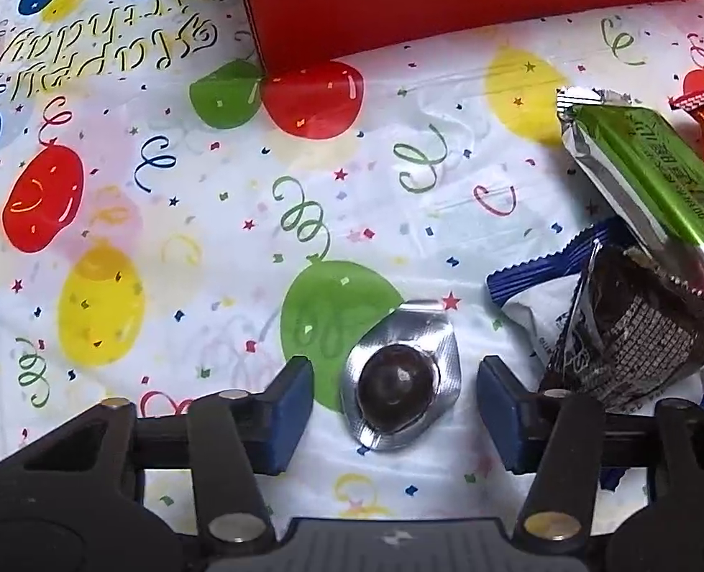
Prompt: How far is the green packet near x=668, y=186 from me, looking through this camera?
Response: 6.0 inches

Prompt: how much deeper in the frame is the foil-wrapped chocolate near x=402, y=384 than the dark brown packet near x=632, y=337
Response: 1.6 inches

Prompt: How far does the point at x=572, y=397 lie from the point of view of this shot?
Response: 4.0 inches

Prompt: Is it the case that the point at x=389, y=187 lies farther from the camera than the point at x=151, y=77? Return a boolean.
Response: False

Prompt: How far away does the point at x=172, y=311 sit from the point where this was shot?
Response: 7.3 inches

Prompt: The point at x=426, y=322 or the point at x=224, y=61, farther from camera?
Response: The point at x=224, y=61

